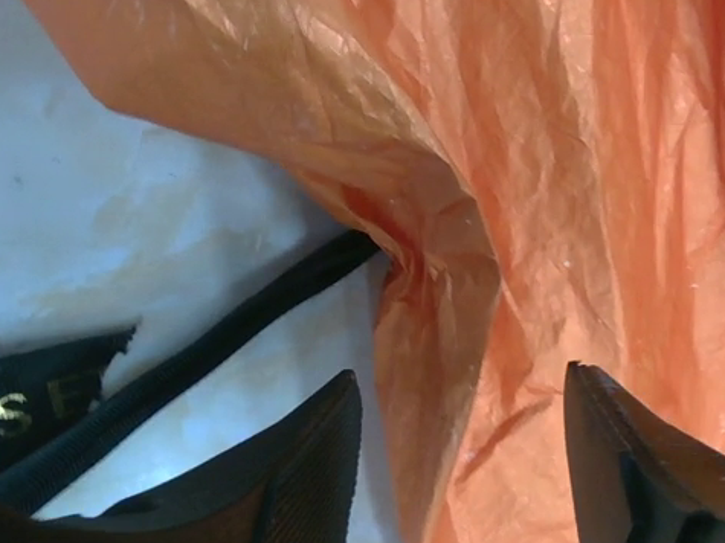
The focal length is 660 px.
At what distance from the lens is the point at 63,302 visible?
0.523ft

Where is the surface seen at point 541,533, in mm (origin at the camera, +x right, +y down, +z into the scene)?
(56, 83, 199)

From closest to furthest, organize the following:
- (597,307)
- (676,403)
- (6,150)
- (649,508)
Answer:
(649,508)
(6,150)
(597,307)
(676,403)

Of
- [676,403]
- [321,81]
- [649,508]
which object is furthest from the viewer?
[676,403]

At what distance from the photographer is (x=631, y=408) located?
0.109 meters

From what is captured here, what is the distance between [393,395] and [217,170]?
0.069 meters

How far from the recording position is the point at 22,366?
155 millimetres

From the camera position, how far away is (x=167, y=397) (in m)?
0.166

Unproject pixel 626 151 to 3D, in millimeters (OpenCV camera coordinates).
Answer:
(71, -32, 169)

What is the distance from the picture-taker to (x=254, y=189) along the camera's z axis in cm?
17.0

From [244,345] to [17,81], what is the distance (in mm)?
75

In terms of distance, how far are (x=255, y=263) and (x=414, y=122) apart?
80mm

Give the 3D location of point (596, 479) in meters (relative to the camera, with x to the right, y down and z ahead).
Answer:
(0.040, 0.036, 0.107)

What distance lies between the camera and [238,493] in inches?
3.18

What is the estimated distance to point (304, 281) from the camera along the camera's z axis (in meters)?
0.174

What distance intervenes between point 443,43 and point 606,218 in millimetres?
61

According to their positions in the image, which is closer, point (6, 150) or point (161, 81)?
point (161, 81)

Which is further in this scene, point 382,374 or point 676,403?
point 676,403

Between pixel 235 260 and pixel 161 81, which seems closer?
pixel 161 81

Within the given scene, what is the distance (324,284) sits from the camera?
0.176 meters

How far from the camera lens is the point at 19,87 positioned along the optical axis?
0.495 feet

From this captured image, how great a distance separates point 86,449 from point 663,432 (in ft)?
0.417

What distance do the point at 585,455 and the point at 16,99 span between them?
13.6 centimetres
